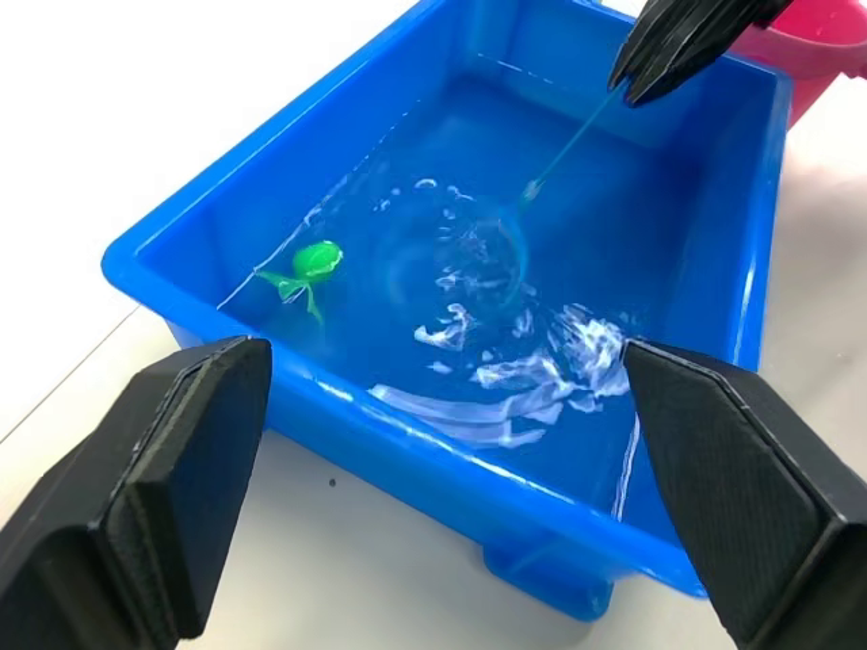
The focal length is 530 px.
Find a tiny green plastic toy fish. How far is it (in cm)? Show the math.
Location: (314, 263)
Edges: (290, 297), (326, 241)
Apparent size = sqrt((326 - 290)^2 + (297 - 241)^2) = 67 px
True size: about 2.9 cm
Depth = focal length * true size / apparent size = 530 * 2.9 / 67 = 22.9 cm
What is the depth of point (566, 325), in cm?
22.9
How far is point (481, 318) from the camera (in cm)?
22.6
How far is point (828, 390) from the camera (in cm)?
25.2
